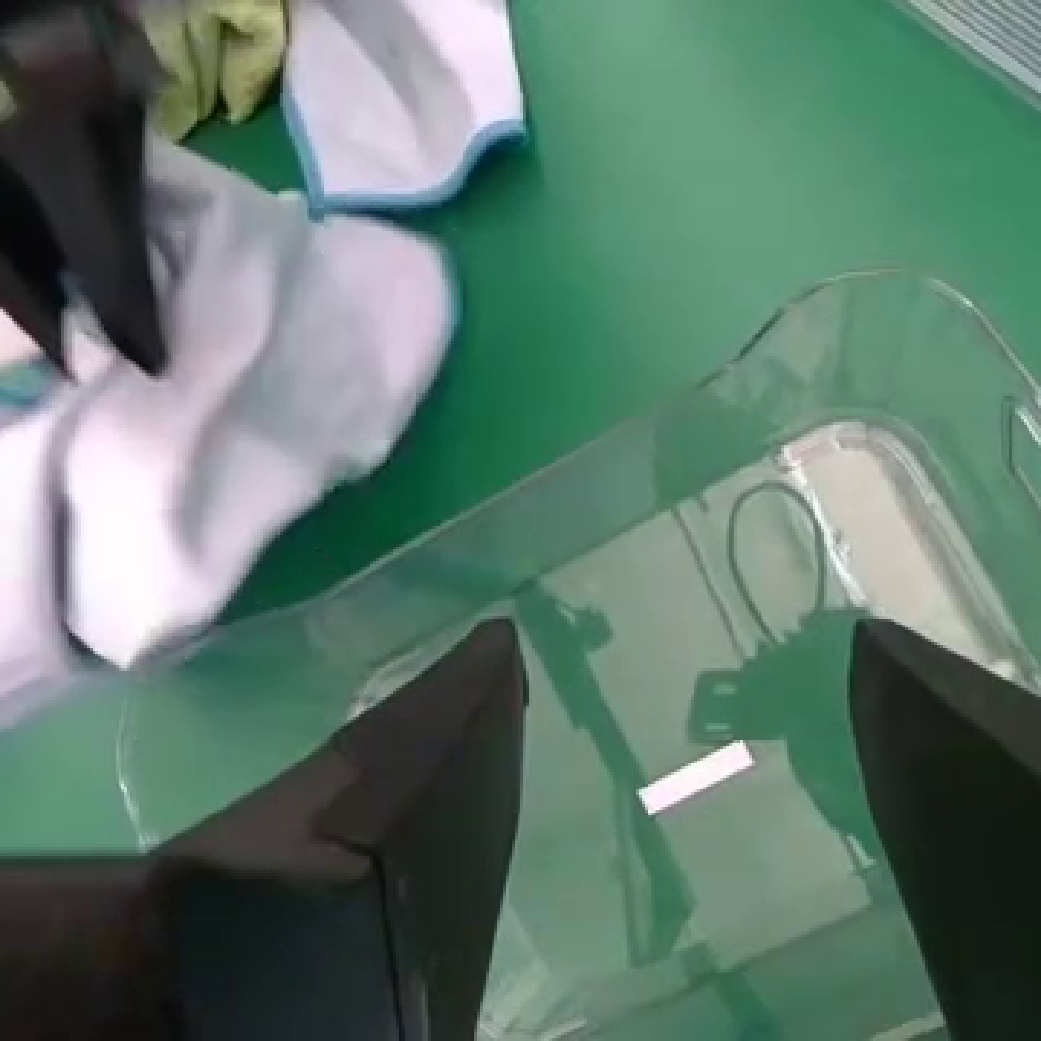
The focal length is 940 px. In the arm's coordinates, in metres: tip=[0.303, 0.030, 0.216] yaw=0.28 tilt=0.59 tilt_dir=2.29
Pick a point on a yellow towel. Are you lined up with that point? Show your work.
Yellow towel: pixel (226, 47)
Spot straight below the gripper: (813, 685)
Error right in the image ~ -0.227 m
Error up in the image ~ 0.261 m
Image right, in the arm's axes = (cos(yaw), sin(yaw)) = (cos(0.28), sin(0.28)) = (0.961, 0.276)
Image up, in the arm's axes = (-sin(yaw), cos(yaw)) = (-0.276, 0.961)
Move = error right * image right + error up * image up = -0.227 * (0.961, 0.276) + 0.261 * (-0.276, 0.961) = (-0.290, 0.188) m
Target = tip + move = (0.303, 0.030) + (-0.290, 0.188) = (0.013, 0.218) m
Length of the move = sqrt((-0.290)**2 + 0.188**2) = 0.346 m
Lined up (within 0.02 m)? 0.346 >= 0.02, so no
